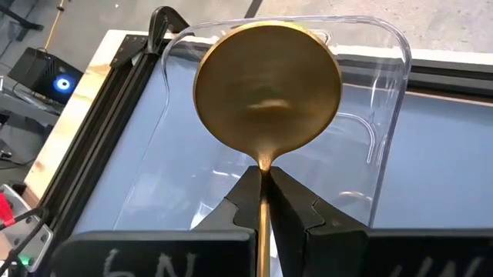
Input: How much is the width of the gold spoon near x=266, y=85?
Output: 5.8 cm
Input: Camera-to-gold spoon near x=266, y=85 range?
Output: 10.5 cm
